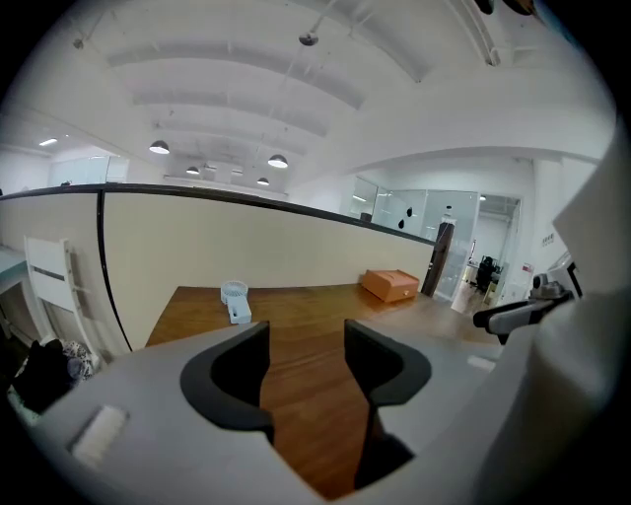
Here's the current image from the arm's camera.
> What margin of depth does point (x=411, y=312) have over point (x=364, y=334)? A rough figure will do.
about 37 cm
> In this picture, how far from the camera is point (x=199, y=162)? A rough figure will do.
about 394 cm
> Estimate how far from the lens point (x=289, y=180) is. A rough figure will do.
about 518 cm
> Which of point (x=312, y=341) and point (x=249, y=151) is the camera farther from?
point (x=249, y=151)
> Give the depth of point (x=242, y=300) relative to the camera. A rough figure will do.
about 33 cm
